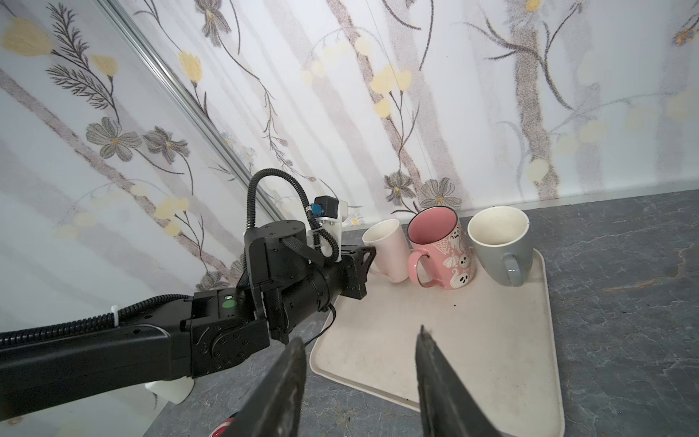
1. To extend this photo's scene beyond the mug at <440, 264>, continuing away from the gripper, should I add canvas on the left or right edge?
right
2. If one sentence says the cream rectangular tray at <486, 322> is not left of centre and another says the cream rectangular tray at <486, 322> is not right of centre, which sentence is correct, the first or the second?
the first
